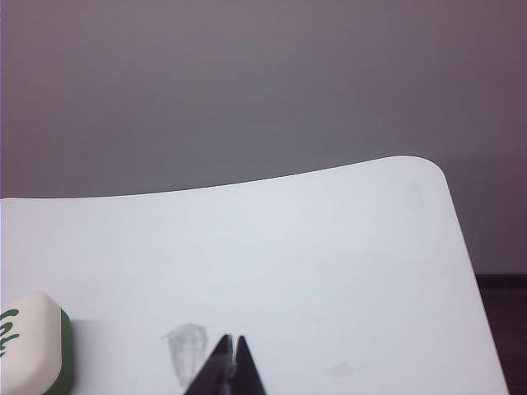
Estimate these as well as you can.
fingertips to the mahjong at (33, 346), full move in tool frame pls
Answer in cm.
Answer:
Left 18.0 cm; down 17.5 cm; forward 12.5 cm
